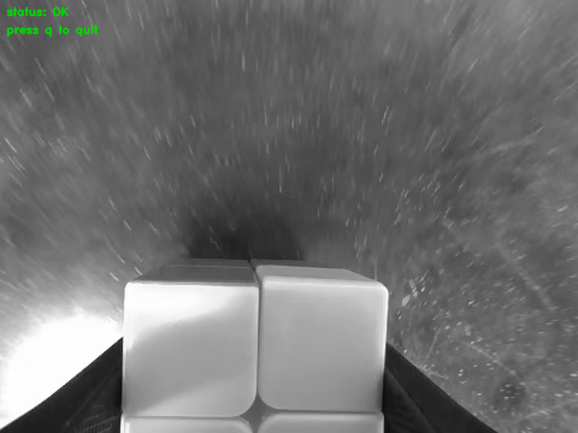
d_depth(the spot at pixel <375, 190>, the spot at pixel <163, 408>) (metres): 0.08
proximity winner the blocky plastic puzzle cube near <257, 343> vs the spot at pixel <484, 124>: blocky plastic puzzle cube near <257, 343>
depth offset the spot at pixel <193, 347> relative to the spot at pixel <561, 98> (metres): -0.09
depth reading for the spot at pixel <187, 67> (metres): 0.14
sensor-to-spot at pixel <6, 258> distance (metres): 0.13
